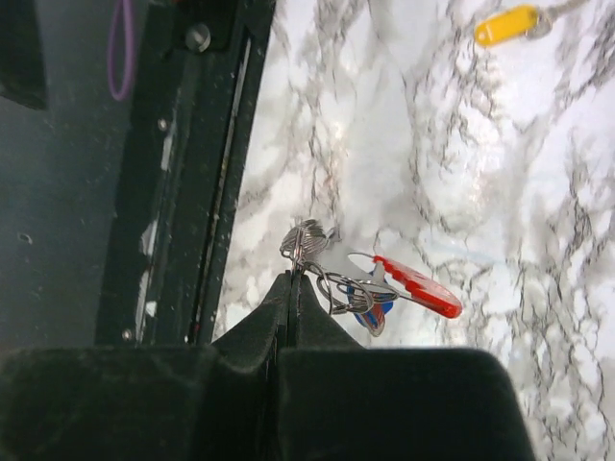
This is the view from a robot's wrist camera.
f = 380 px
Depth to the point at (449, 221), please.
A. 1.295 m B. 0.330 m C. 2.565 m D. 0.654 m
B
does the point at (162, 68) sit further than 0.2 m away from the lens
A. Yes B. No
A
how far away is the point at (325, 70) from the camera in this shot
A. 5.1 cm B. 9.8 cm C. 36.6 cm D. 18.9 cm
C
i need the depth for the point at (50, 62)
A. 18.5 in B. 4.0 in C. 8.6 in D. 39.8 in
A
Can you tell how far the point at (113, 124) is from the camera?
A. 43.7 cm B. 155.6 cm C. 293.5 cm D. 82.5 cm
A
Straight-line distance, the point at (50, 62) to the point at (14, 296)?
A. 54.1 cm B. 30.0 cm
B
